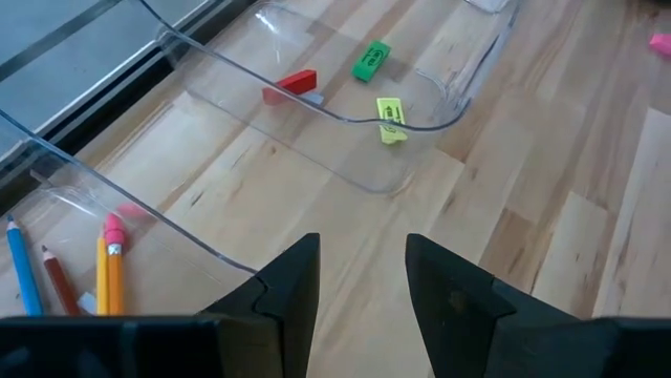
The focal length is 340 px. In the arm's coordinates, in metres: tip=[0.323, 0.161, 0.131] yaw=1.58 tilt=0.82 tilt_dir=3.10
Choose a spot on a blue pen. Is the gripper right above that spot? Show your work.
Blue pen: pixel (17, 245)
Going straight down, the gripper lands at: (341, 313)
Error right in the image ≈ -0.230 m
Error up in the image ≈ 0.041 m
Image right, in the arm's axes = (cos(yaw), sin(yaw)) = (cos(1.58), sin(1.58)) = (-0.009, 1.000)
Image up, in the arm's axes = (-sin(yaw), cos(yaw)) = (-1.000, -0.009)
Move = error right · image right + error up · image up = -0.230 · (-0.009, 1.000) + 0.041 · (-1.000, -0.009) = (-0.039, -0.230) m
Target = tip + move = (0.323, 0.161) + (-0.039, -0.230) = (0.284, -0.069) m
Distance to move = √((-0.039)² + (-0.230)²) = 0.233 m
Lined up (within 0.02 m)? 0.233 ≥ 0.02, so no
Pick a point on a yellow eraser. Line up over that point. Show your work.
Yellow eraser: pixel (390, 108)
Going straight down, the gripper lands at: (341, 313)
Error right in the image ≈ 0.046 m
Error up in the image ≈ 0.180 m
Image right, in the arm's axes = (cos(yaw), sin(yaw)) = (cos(1.58), sin(1.58)) = (-0.009, 1.000)
Image up, in the arm's axes = (-sin(yaw), cos(yaw)) = (-1.000, -0.009)
Move = error right · image right + error up · image up = 0.046 · (-0.009, 1.000) + 0.180 · (-1.000, -0.009) = (-0.180, 0.044) m
Target = tip + move = (0.323, 0.161) + (-0.180, 0.044) = (0.143, 0.205) m
Distance to move = √((-0.180)² + 0.044²) = 0.185 m
Lined up before moving (within 0.02 m)? 0.185 ≥ 0.02, so no
